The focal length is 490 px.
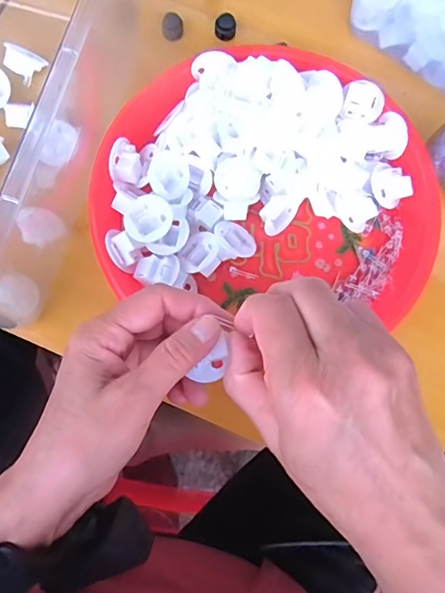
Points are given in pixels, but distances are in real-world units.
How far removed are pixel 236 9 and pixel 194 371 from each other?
1.043ft

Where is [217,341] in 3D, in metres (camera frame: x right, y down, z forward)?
(-0.003, 0.024, 0.254)

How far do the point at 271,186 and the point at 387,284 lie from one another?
0.109 metres

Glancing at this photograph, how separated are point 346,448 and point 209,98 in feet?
0.865

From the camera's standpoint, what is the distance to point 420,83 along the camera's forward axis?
403 millimetres

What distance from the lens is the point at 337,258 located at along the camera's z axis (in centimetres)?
36.3

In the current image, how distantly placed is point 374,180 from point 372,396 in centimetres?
21.4

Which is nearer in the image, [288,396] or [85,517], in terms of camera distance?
[288,396]

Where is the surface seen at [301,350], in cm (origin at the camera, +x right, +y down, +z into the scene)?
(3.1, 2.2, 19.8)

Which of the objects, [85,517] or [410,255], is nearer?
[85,517]

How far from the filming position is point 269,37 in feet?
1.371

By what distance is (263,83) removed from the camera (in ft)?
1.150

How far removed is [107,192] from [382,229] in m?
0.202

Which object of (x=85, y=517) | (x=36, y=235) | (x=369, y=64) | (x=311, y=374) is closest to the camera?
(x=311, y=374)

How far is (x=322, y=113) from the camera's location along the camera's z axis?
13.76 inches

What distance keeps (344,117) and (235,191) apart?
0.096 meters

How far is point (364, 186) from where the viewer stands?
14.23 inches

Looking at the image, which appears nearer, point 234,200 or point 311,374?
point 311,374

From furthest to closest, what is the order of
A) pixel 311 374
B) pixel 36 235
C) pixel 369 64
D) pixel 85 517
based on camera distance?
pixel 369 64 → pixel 36 235 → pixel 85 517 → pixel 311 374

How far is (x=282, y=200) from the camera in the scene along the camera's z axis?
0.352 meters

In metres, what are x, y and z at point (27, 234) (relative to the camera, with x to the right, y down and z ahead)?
(-0.139, -0.044, 0.343)

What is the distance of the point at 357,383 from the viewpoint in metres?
0.188

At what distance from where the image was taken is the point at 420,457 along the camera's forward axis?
0.200m
